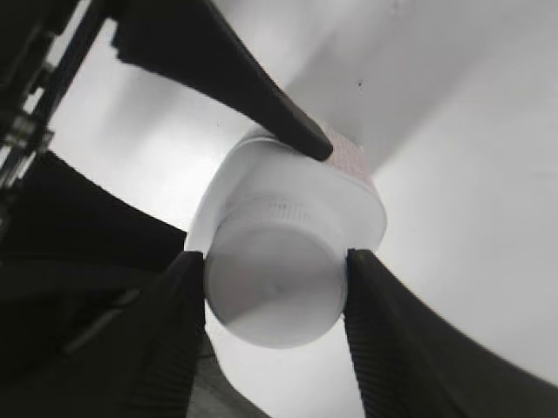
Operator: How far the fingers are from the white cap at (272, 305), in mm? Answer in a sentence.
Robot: Measured from the fingertips, the white cap at (272, 305) is 9 mm away.
